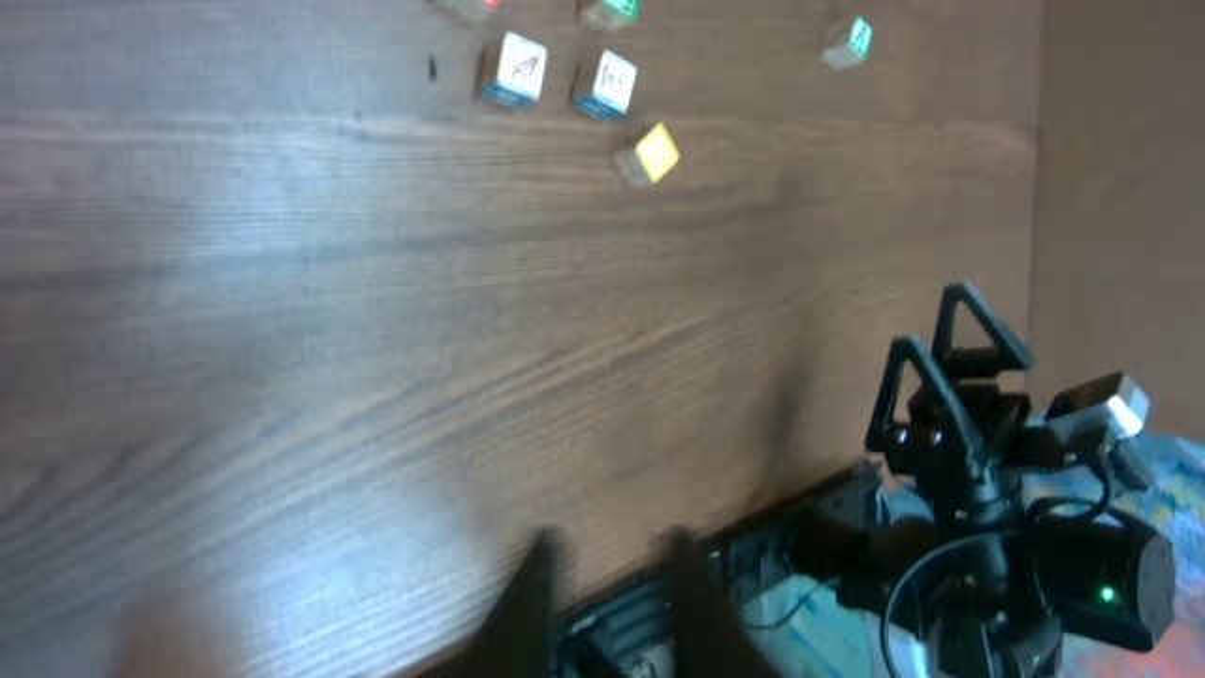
Operator: Relative to the cube at (851, 34), which way is the block at (605, 85) in the photo: right or left?
(A) right (B) left
Robot: B
Operator: Is the block at (605, 85) slimmer than 0.058m?
(A) Yes (B) No
Robot: A
